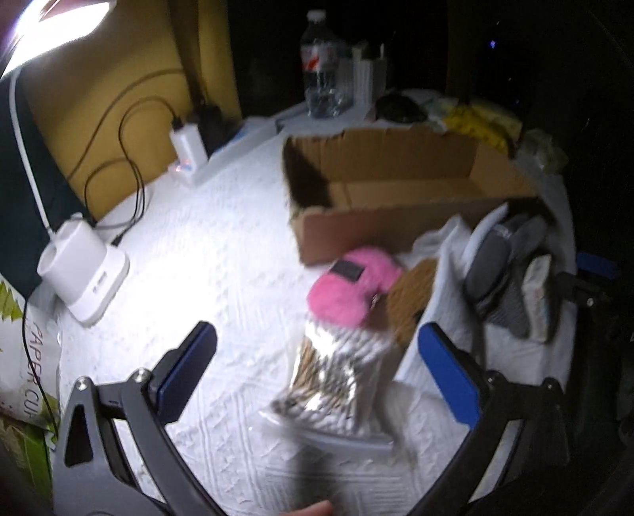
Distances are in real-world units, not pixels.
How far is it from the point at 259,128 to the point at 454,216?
12.86 inches

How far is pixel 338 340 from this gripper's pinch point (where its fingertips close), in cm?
2.8

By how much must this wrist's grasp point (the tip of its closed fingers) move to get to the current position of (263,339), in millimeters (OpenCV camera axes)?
(-39, 29, 46)

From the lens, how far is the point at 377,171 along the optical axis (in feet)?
0.90

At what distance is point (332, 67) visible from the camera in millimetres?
335

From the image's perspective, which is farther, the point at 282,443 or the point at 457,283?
the point at 457,283

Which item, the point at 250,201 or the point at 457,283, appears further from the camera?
the point at 250,201

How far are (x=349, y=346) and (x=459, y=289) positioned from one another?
3.51 inches

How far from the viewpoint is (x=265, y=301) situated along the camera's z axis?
0.20 meters

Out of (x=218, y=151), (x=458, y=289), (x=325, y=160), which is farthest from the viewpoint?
(x=218, y=151)

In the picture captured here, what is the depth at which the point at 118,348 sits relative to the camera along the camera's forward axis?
0.16 meters

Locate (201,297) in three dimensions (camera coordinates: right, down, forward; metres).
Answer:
(-0.101, 0.037, 0.199)

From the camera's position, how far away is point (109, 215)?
26.8 cm

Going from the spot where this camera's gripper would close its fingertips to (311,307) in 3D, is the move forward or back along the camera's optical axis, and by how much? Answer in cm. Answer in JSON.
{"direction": "forward", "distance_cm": 4.7}

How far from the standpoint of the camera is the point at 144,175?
29.3 centimetres

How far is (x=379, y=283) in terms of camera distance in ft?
0.55

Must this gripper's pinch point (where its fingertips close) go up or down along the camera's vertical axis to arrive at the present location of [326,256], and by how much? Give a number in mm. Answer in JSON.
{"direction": "up", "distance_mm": 34}

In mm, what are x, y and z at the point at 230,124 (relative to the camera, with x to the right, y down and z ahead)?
(-149, -234, 367)

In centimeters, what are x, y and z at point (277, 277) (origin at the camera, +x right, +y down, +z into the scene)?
(-3.3, 1.8, 21.1)

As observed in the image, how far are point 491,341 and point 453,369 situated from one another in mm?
135

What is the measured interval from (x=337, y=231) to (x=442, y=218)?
8.8 centimetres

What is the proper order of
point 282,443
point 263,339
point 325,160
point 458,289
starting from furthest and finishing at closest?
1. point 325,160
2. point 263,339
3. point 458,289
4. point 282,443

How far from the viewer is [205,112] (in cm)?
27.0

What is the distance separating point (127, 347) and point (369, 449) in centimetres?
21.6

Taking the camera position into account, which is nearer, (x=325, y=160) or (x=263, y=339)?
(x=263, y=339)

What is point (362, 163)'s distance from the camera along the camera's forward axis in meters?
0.27

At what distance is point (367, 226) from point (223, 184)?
0.22m
